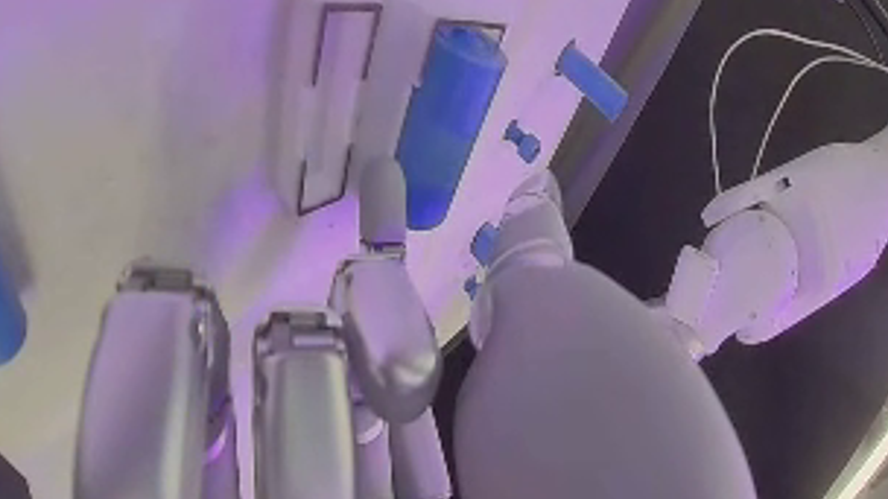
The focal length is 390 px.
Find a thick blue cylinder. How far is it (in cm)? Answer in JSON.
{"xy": [462, 71], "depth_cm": 11.4}
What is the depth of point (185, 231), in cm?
9.9
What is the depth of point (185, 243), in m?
0.10
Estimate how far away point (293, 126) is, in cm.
10.2
